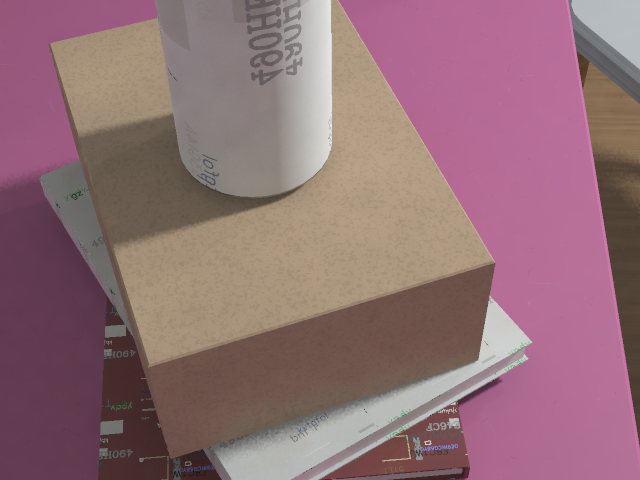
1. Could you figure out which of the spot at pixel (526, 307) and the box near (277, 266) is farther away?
spot at pixel (526, 307)
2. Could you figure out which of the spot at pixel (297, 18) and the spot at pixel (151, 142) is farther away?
spot at pixel (151, 142)
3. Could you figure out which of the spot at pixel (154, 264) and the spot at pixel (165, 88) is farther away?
spot at pixel (165, 88)
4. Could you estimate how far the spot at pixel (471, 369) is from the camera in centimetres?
48.0
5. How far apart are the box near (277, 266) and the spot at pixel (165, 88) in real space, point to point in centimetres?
11.8
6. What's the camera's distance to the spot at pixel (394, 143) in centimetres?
47.2
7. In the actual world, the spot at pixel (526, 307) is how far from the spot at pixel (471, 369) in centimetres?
6.7
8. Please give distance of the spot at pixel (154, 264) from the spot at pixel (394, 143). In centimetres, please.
11.9
